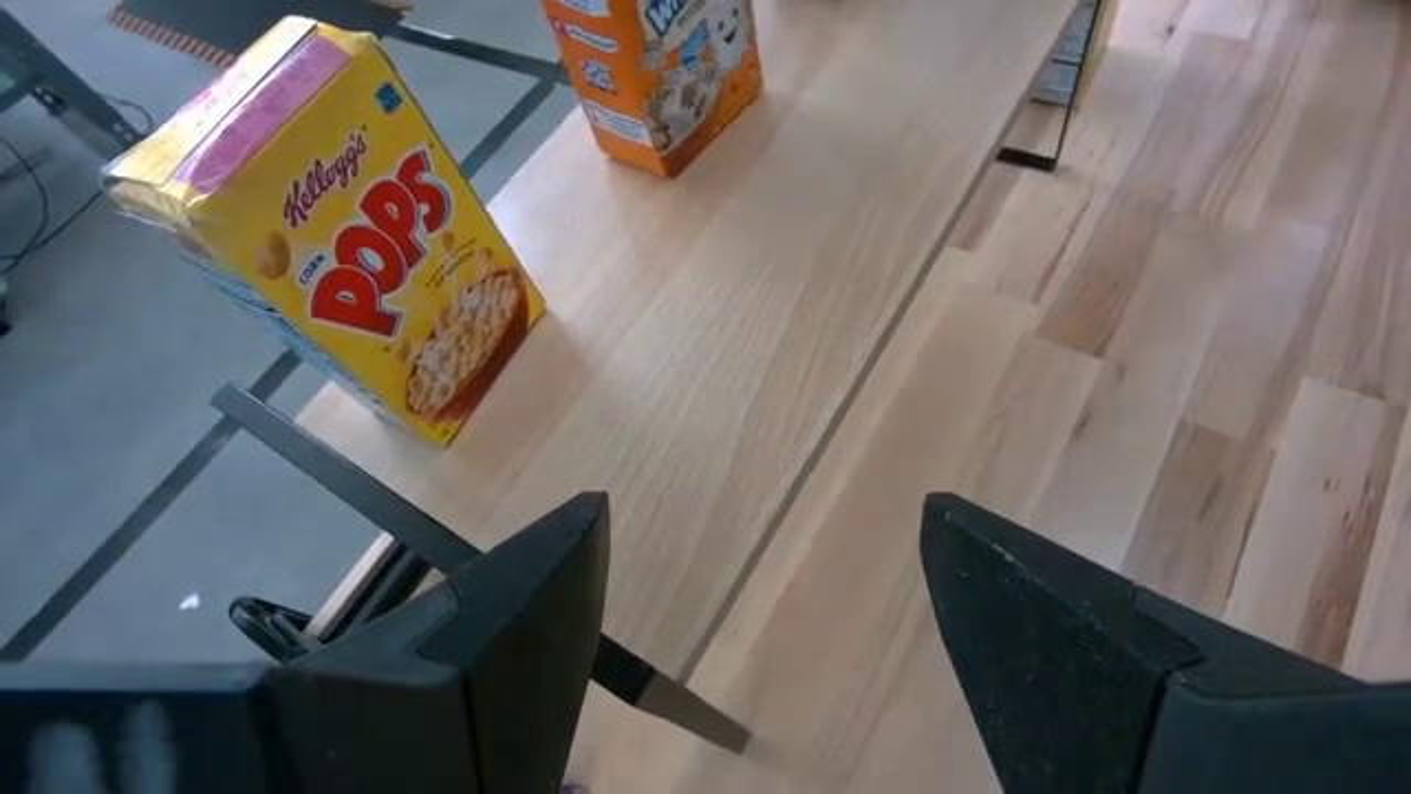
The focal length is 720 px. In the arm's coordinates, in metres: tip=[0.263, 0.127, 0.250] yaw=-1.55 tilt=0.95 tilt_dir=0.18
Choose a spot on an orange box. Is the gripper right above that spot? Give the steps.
Orange box: pixel (658, 80)
Spot straight below the gripper: (858, 753)
Error right in the image ~ -0.045 m
Error up in the image ~ 0.215 m
Image right, in the arm's axes = (cos(yaw), sin(yaw)) = (cos(-1.55), sin(-1.55)) = (0.021, -1.000)
Image up, in the arm's axes = (-sin(yaw), cos(yaw)) = (1.000, 0.021)
Move = error right * image right + error up * image up = -0.045 * (0.021, -1.000) + 0.215 * (1.000, 0.021) = (0.214, 0.050) m
Goal = tip + move = (0.263, 0.127) + (0.214, 0.050) = (0.477, 0.177) m
Distance to move = sqrt(0.214**2 + 0.050**2) = 0.220 m
Lined up (within 0.02 m)? 0.220 >= 0.02, so no
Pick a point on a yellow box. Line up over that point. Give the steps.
Yellow box: pixel (331, 221)
Spot straight below the gripper: (858, 753)
Error right in the image ~ -0.124 m
Error up in the image ~ 0.110 m
Image right, in the arm's axes = (cos(yaw), sin(yaw)) = (cos(-1.55), sin(-1.55)) = (0.021, -1.000)
Image up, in the arm's axes = (-sin(yaw), cos(yaw)) = (1.000, 0.021)
Move = error right * image right + error up * image up = -0.124 * (0.021, -1.000) + 0.110 * (1.000, 0.021) = (0.107, 0.126) m
Goal = tip + move = (0.263, 0.127) + (0.107, 0.126) = (0.370, 0.253) m
Distance to move = sqrt(0.107**2 + 0.126**2) = 0.165 m
Lined up to begin with (within 0.02 m)? 0.165 >= 0.02, so no
